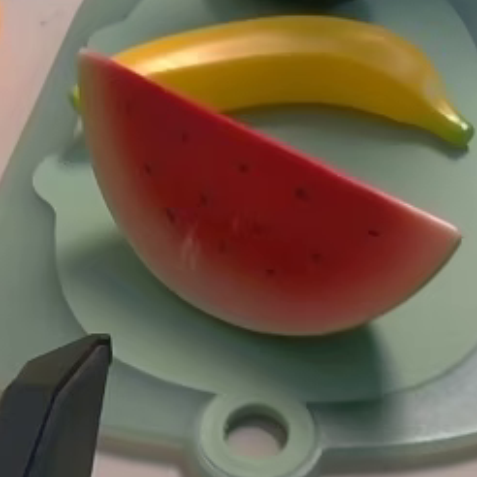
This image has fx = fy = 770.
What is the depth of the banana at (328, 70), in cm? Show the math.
Real span ~ 12.9 cm
Edge pixels: (145, 44), (444, 88)
Span in the image = sqrt((444 - 145)**2 + (88 - 44)**2) = 302 px
Depth = focal length * real span / span in the image = 770 * 12.9 / 302 = 32.9 cm
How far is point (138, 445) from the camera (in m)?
0.241
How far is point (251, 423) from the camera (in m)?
0.245
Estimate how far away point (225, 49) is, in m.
0.320
